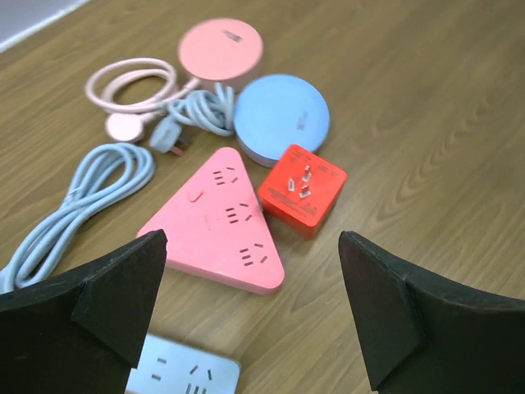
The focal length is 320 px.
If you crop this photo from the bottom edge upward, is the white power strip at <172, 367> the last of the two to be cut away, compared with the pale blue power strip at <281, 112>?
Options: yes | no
no

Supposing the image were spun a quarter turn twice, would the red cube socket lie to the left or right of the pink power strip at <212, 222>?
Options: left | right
left

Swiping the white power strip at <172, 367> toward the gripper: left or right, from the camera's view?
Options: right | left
right

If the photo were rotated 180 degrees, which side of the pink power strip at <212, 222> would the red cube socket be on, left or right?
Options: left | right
left

